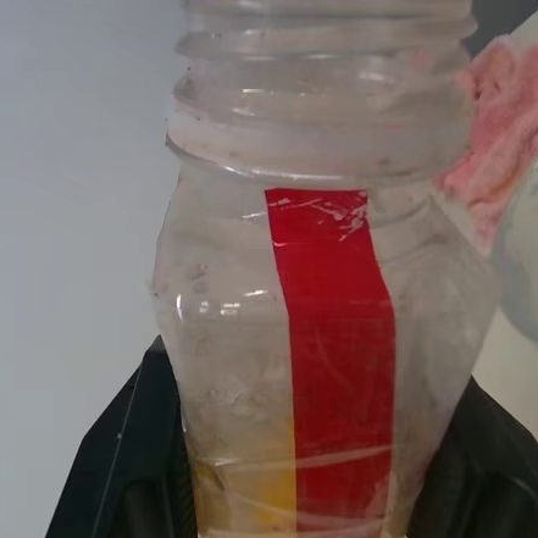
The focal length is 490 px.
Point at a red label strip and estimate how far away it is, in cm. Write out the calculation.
Pixel: (339, 305)
Edges: (293, 389), (392, 381)
Span in pixels = √((392 - 293)² + (389 - 381)²) = 99 px
Actual span ≈ 1.2 cm
Depth = focal length × actual span / span in pixels = 490 × 1.2 / 99 = 5.9 cm
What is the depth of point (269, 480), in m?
0.065
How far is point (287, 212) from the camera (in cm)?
6.3
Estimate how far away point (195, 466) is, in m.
0.067
